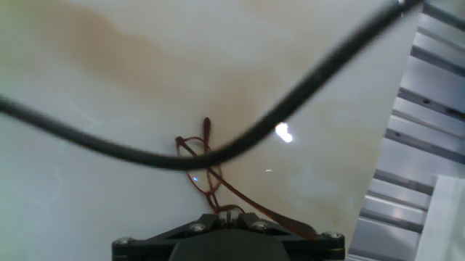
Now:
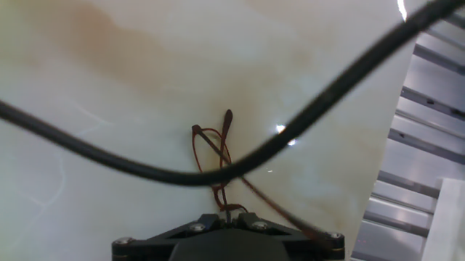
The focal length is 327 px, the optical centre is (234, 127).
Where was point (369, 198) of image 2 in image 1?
[365, 196]
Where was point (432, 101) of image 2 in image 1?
[428, 100]
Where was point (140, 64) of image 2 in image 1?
[140, 68]
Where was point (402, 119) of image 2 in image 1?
[399, 119]
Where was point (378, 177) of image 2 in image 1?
[374, 176]
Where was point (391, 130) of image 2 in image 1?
[387, 129]
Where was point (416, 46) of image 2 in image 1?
[413, 47]
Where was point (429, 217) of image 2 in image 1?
[423, 213]
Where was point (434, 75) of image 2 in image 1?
[430, 75]
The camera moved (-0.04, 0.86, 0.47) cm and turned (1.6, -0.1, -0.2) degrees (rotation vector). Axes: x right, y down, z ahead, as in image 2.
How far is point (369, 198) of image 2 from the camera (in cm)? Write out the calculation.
Match in image 1: (365, 196)
Lens distortion: small
Corrected for the turn = (365, 196) rotated by (-1.6, 0.1, 0.2) degrees = (366, 206)
Shift in y = 206 - 198 = 8 px, too small to triangulate
Estimated depth ~ 30.2 cm
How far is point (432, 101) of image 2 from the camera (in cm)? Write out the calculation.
Match in image 1: (428, 100)
Lens distortion: small
Corrected for the turn = (428, 100) rotated by (-1.6, 0.1, 0.2) degrees = (428, 110)
Shift in y = 110 - 101 = 9 px, too small to triangulate
Estimated depth ~ 30.7 cm
